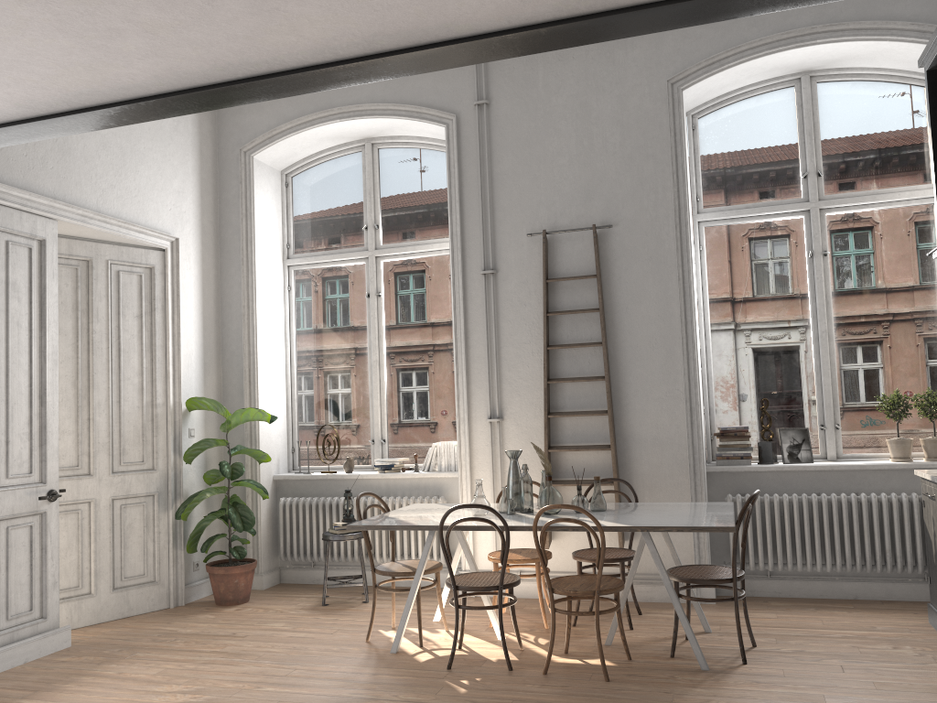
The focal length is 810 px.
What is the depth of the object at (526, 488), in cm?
510.9
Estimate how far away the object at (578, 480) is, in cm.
499.7
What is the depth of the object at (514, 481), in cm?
524.8
